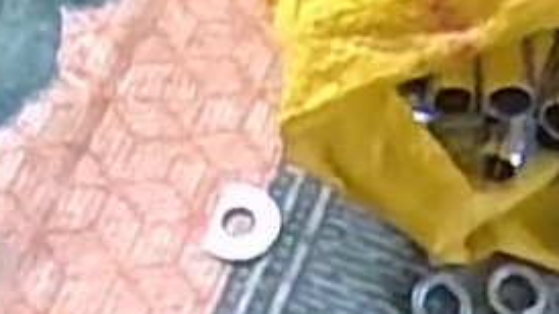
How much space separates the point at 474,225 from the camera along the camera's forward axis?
293 millimetres

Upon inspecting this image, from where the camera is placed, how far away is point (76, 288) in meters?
0.297

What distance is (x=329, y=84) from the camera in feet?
0.842

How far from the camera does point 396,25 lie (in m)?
0.250

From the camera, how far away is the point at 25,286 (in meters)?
0.295

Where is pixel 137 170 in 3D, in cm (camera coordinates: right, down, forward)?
(-3.2, 0.3, 31.4)

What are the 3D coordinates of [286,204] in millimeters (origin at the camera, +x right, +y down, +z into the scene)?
(2, 11, 311)

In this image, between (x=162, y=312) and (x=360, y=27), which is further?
(x=162, y=312)

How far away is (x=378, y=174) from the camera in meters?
0.291

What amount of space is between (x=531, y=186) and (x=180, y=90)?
84 mm

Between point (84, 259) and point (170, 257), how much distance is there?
19 mm

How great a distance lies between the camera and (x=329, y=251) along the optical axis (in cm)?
30.7

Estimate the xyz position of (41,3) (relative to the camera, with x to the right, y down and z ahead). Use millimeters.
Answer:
(-58, -38, 339)

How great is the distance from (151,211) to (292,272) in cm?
3.5

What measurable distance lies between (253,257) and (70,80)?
62mm

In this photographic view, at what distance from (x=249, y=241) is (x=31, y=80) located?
0.218ft

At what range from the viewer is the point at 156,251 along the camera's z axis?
0.305 metres

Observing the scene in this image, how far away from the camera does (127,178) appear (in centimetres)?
31.3

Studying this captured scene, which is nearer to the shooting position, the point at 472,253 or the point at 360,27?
the point at 360,27

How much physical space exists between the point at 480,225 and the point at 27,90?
10.9cm
